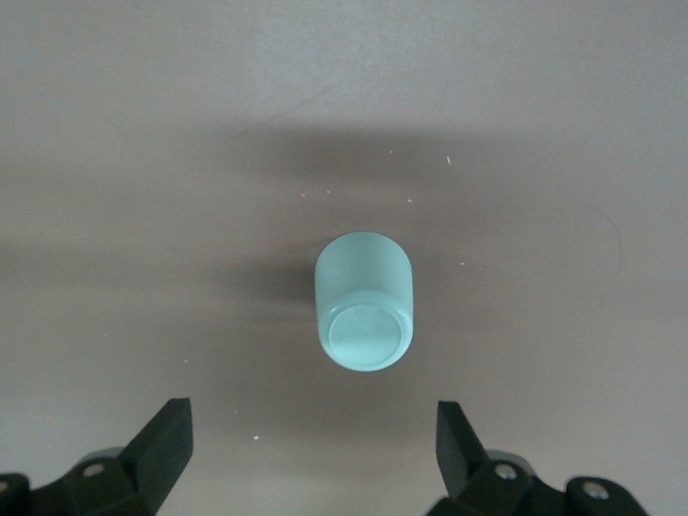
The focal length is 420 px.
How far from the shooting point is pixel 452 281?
324 millimetres

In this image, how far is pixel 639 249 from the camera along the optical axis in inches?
12.27

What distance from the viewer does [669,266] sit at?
0.32 meters

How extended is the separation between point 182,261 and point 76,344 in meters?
0.13

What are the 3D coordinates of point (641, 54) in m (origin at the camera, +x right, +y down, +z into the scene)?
(0.187, -0.131, 0.262)

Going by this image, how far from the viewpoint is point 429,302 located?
33.2cm

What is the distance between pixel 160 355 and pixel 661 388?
1.428 feet

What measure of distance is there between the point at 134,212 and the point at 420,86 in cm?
22.2

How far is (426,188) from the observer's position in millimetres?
297

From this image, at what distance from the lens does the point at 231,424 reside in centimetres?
38.2

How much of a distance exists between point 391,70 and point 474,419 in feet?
0.99

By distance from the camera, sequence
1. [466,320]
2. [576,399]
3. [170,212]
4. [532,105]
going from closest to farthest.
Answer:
[532,105]
[170,212]
[466,320]
[576,399]

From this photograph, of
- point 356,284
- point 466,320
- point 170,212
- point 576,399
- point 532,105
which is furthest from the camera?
point 576,399

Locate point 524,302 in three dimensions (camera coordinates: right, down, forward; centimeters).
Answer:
(14.1, 3.4, 33.0)

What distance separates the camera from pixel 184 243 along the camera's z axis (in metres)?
0.32

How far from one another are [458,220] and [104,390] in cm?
33.8

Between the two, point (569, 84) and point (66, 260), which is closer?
point (569, 84)

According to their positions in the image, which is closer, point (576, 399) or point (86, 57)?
point (86, 57)

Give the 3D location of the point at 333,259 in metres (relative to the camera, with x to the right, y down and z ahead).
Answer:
(-0.009, 0.000, 0.293)

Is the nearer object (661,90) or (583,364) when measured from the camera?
(661,90)

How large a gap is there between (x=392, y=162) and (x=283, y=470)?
1.016 ft

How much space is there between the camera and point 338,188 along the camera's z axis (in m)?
0.30

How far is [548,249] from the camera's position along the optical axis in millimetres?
313
